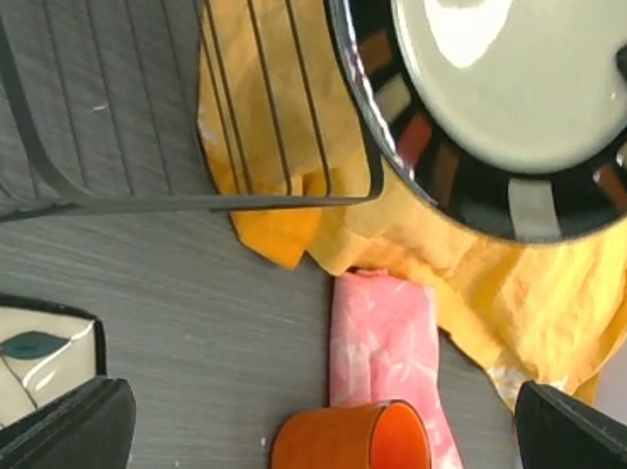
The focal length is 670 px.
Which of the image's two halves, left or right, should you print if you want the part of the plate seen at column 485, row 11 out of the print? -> Left
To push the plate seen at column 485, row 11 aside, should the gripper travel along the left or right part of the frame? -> Right
